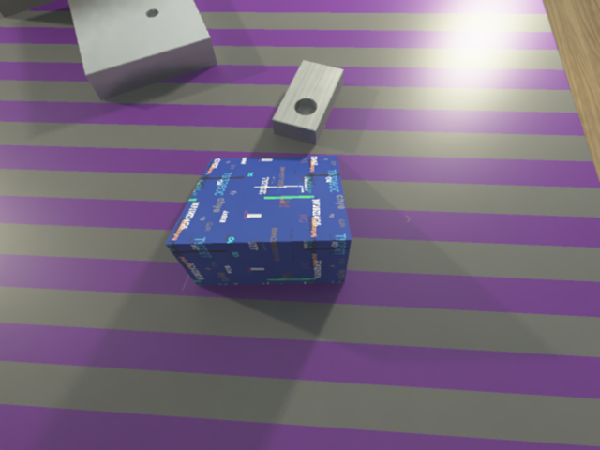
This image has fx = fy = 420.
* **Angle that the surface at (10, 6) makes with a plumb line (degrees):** 0
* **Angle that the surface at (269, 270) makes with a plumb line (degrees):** 0
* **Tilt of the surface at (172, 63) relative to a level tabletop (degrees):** 90
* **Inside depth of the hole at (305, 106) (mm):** 7
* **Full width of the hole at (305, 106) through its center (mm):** 17
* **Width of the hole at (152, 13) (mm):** 11
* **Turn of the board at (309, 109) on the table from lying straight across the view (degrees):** 69
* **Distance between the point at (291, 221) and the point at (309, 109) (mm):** 125
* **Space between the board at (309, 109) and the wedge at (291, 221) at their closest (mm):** 9
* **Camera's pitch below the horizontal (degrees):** 62
